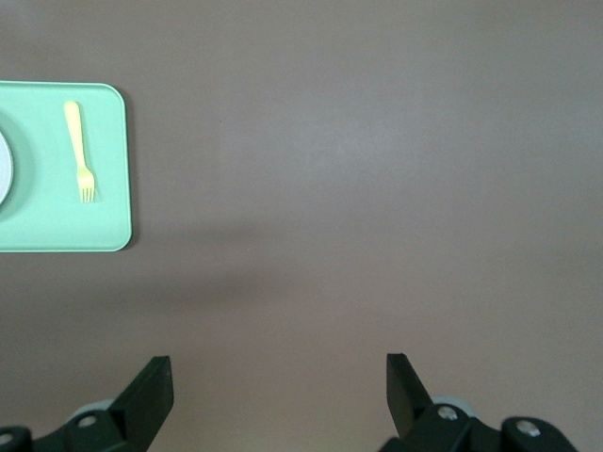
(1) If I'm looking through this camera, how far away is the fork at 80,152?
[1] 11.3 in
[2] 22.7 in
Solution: 2
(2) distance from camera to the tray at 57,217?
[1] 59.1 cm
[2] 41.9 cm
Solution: 1
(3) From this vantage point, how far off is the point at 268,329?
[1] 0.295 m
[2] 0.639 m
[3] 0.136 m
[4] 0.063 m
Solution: 2
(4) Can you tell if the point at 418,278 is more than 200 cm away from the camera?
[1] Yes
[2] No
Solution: 2
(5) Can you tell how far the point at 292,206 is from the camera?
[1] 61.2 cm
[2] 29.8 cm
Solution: 1
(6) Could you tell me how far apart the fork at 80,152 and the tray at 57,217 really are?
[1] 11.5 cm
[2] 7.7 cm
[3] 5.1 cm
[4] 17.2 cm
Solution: 1
